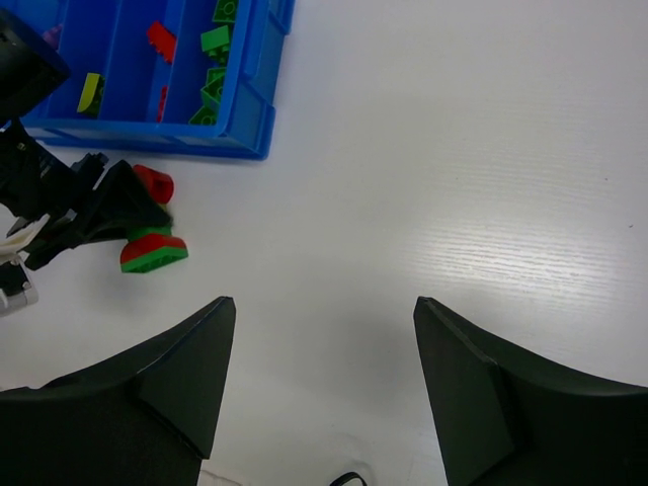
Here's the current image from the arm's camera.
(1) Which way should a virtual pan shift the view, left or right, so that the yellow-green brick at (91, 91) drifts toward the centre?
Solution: Left
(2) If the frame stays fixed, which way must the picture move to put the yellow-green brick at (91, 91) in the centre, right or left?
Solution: Right
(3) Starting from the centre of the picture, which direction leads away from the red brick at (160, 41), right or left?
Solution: Right
